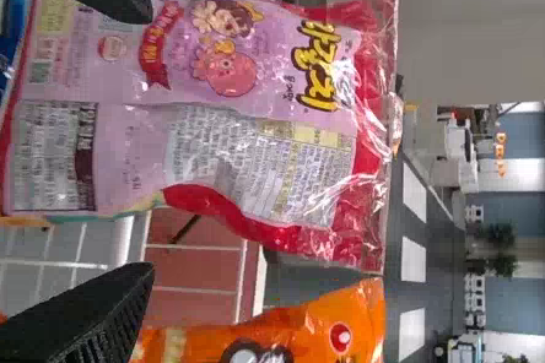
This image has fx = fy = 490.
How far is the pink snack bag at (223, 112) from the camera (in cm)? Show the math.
True size: about 20.9 cm
Endpoints: (14, 86), (398, 135)
Size in pixels = sqrt((398 - 14)^2 + (135 - 86)^2) = 387 px
Depth = focal length * true size / size in pixels = 490 * 20.9 / 387 = 26.5 cm
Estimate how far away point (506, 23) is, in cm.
157.8
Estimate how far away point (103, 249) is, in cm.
32.5
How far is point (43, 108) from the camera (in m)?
0.24
